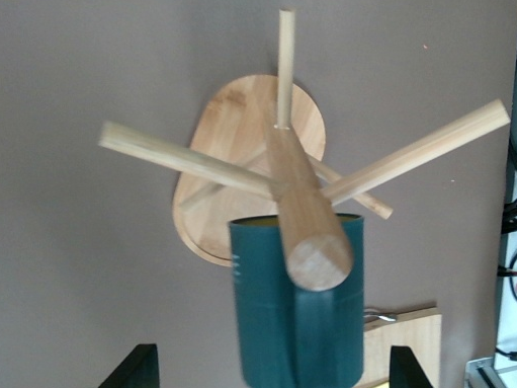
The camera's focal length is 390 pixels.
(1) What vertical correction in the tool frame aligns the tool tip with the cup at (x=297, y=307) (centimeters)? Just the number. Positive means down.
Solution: -2.3
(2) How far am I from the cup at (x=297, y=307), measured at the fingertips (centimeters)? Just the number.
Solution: 2.7
